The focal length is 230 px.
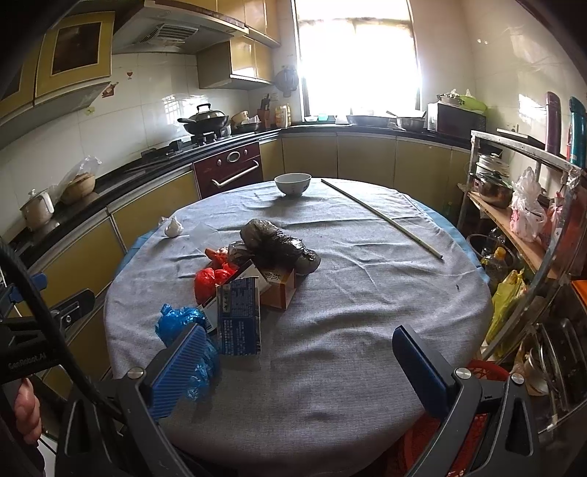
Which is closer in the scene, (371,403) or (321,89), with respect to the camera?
(371,403)

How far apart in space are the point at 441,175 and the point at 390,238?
1310 millimetres

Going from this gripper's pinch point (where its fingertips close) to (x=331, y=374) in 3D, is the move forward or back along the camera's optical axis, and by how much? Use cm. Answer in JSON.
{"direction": "forward", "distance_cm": 10.7}

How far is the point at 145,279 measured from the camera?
1.339 ft

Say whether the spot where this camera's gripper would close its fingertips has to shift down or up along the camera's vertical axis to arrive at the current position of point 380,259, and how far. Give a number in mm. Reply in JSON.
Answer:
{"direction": "up", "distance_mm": 36}

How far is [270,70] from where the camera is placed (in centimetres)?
161.1

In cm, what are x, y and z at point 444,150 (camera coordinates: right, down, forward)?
(104.1, -76.6, 120.5)

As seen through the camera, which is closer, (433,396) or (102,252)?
(433,396)

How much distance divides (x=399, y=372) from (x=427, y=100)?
2.246m

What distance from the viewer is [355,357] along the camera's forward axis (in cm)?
25.1

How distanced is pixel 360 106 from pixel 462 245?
6.437ft

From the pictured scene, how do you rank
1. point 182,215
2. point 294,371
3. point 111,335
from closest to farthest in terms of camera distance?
1. point 294,371
2. point 111,335
3. point 182,215

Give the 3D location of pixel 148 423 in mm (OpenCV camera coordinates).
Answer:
(-43, 48, 41)

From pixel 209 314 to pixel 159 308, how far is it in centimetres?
12.4

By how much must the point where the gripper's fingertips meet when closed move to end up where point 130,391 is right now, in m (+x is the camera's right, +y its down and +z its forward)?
(-0.058, 0.009, -0.078)

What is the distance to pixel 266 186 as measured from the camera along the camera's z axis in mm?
821

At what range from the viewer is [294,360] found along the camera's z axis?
254 mm

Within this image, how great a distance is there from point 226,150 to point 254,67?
115.8cm

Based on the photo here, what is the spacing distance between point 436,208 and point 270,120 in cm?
168.9

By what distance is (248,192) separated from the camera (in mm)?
775

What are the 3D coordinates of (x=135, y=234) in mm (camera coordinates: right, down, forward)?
(-553, -83, 625)

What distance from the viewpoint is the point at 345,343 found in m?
0.268

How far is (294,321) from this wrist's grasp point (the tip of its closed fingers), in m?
0.181

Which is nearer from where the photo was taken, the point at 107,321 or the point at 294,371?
the point at 294,371

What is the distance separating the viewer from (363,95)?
167.7 centimetres

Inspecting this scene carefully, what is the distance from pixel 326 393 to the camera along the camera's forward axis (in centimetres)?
21.7

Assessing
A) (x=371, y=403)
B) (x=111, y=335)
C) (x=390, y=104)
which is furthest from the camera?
(x=390, y=104)
